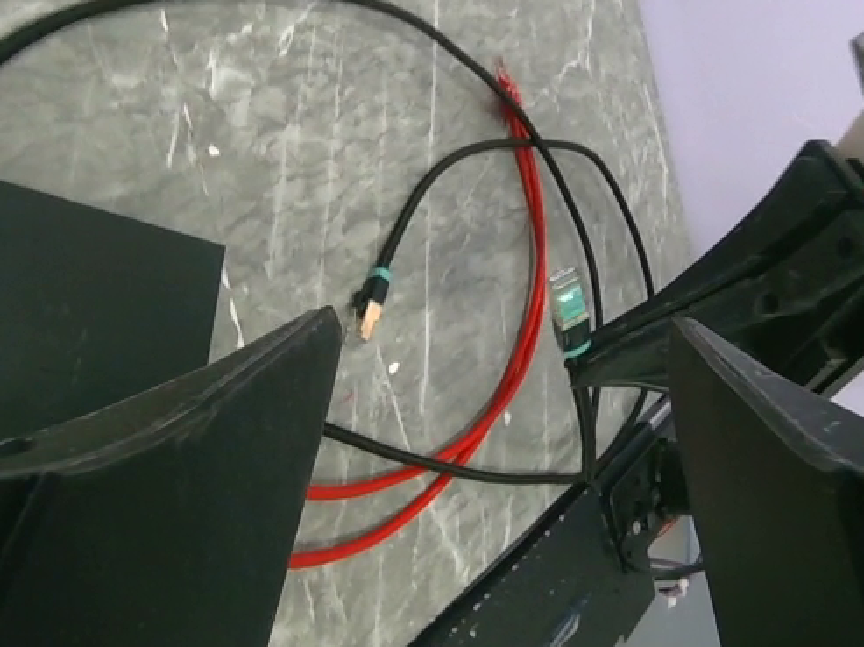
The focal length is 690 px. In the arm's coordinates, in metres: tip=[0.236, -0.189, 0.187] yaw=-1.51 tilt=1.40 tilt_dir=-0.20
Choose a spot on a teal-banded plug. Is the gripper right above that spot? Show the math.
Teal-banded plug: pixel (566, 286)
Where the gripper would land: (93, 393)
Offset right in the picture ≈ 0.081 m
Offset up in the picture ≈ 0.038 m
Picture right, in the arm's axes = (cos(yaw), sin(yaw)) = (cos(-1.51), sin(-1.51)) = (0.061, -0.998)
Picture up, in the arm's axes = (-sin(yaw), cos(yaw)) = (0.998, 0.061)
Move = offset right · picture right + offset up · picture up = 0.081 · (0.061, -0.998) + 0.038 · (0.998, 0.061) = (0.043, -0.079) m
Goal = tip + move = (0.236, -0.189) + (0.043, -0.079) = (0.279, -0.268) m
Distance to move = √(0.043² + (-0.079)²) = 0.090 m
Lined up (within 0.02 m)? 0.090 ≥ 0.02, so no
